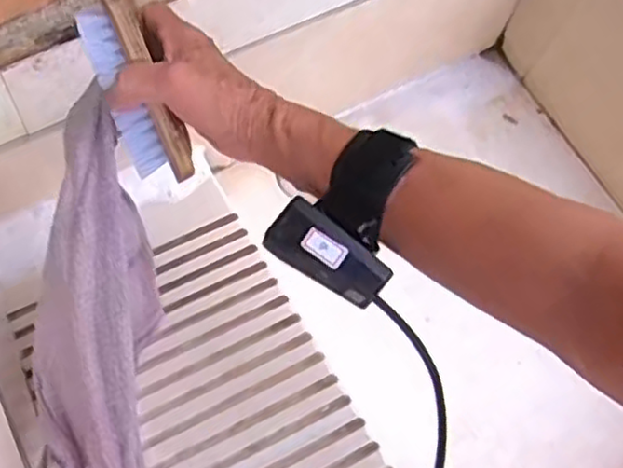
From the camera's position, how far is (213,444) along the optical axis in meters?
0.517

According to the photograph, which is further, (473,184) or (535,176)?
(535,176)

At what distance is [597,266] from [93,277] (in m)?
0.263

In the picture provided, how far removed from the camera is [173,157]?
433mm

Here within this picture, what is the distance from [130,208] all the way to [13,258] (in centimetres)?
14.1

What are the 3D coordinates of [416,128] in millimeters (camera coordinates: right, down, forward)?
(119, -121, 804)

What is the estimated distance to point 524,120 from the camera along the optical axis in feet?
2.616

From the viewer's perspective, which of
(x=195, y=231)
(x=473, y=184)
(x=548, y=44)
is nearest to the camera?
(x=473, y=184)

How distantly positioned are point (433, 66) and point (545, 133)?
14.4cm

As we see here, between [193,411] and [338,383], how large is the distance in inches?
4.52

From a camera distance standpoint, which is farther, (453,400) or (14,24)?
(453,400)

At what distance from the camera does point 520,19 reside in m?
0.780

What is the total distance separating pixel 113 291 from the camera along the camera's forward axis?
387 mm

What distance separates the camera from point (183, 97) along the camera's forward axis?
0.397 metres

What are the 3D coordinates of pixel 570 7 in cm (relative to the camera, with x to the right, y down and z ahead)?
(25.9, -22.7, 72.2)

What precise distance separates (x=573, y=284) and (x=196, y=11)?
0.408 m

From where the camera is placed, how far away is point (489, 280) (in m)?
0.369

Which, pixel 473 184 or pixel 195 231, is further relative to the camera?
pixel 195 231

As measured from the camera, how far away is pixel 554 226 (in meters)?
0.346

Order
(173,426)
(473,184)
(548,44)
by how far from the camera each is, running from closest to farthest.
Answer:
1. (473,184)
2. (173,426)
3. (548,44)

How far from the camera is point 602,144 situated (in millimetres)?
769

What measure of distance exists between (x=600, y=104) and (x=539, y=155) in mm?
78

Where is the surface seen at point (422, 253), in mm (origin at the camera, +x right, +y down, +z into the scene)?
(61, 11, 393)
